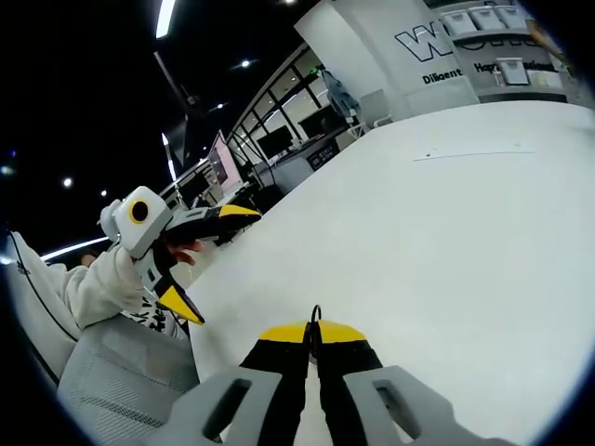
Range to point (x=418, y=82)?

~144.8 centimeters

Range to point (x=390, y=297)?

~16.8 centimeters

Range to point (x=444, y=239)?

~17.9 centimeters

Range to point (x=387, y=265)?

~20.4 centimeters

